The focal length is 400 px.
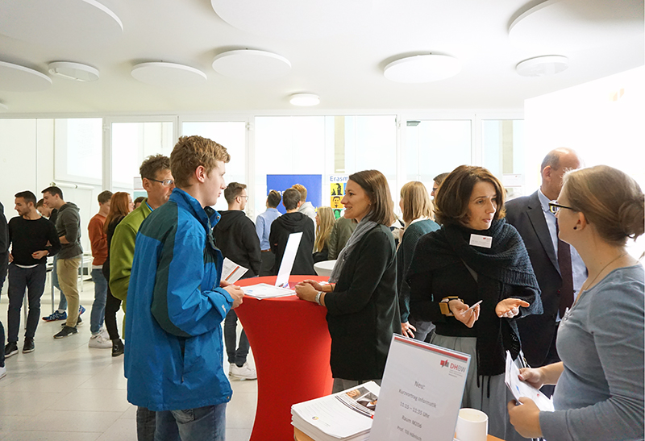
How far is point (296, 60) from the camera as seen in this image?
15.4ft

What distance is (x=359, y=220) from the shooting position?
6.64 ft

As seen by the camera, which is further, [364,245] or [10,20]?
[10,20]

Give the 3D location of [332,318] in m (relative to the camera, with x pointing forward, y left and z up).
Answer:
(1.88, -0.05, -0.46)

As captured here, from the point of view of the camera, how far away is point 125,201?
12.5ft

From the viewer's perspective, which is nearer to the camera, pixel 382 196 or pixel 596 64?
pixel 382 196

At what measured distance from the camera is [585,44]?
12.6 feet

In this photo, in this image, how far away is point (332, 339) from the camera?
6.19ft

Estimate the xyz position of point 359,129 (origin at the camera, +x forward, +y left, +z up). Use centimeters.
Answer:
(702, -64, 160)

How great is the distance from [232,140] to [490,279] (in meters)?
6.17

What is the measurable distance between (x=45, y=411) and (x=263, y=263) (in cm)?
249

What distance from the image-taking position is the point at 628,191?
98 centimetres

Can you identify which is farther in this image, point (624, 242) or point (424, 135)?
point (424, 135)

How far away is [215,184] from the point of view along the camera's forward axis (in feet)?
5.29

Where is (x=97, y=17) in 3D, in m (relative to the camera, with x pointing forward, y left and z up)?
(3.26, 1.84, 1.66)

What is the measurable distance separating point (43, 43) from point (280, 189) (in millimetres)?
3996

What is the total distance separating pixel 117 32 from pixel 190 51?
37.9 inches

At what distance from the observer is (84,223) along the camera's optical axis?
29.1 feet

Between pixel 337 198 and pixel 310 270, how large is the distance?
276 centimetres

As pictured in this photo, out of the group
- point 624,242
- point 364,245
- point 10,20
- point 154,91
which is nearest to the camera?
point 624,242

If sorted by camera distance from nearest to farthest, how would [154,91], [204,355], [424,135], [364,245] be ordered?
1. [204,355]
2. [364,245]
3. [154,91]
4. [424,135]

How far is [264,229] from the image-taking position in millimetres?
4926

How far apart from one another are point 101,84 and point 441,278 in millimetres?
5721
